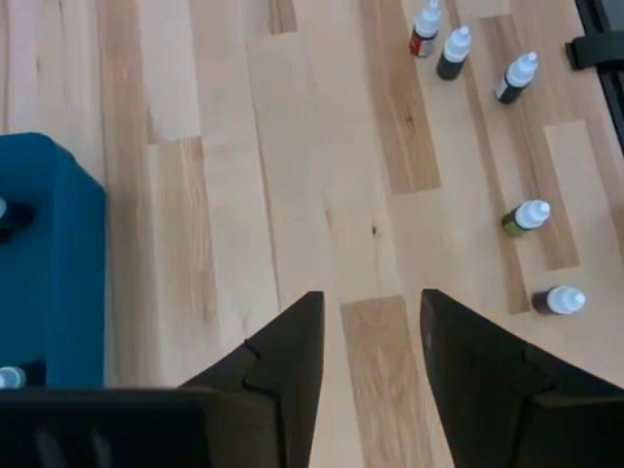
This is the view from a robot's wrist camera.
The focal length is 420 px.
Answer true or false: in the wrist camera view, the gripper is to the left of the small dark bottle at x=12, y=215.
Answer: False.
After a pan to centre the small white-capped bottle at x=529, y=216 that goes twice as far as needed, on which side of centre does the small white-capped bottle at x=529, y=216 end up, right or left?
Answer: Left.
Of two statements, 'the small dark bottle at x=12, y=215 is left of the centre' and 'the small dark bottle at x=12, y=215 is right of the centre', which is false, the second or the first?
Answer: The second.
